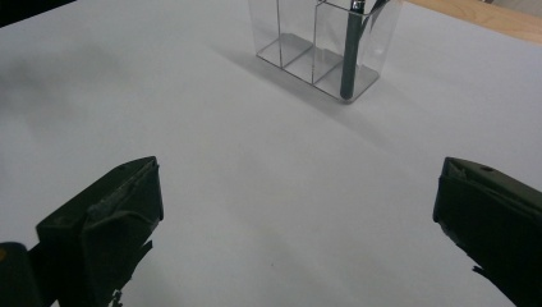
Estimate depth: the holder at (x=301, y=44). Use cm.
Answer: About 24.7 cm.
Estimate depth: the spot at pixel (x=217, y=220). Use cm.
Answer: About 20.3 cm.
Estimate depth: the spot at pixel (x=115, y=113). Use cm.
Answer: About 27.8 cm.
